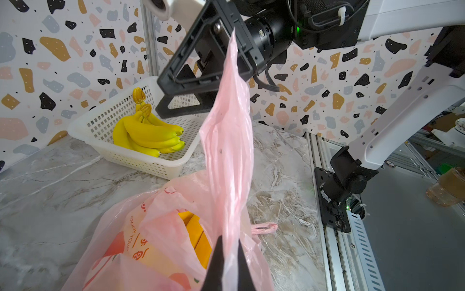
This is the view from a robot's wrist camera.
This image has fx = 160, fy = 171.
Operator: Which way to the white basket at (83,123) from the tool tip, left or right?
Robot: Left
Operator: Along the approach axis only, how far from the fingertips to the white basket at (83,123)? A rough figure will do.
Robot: 287 mm
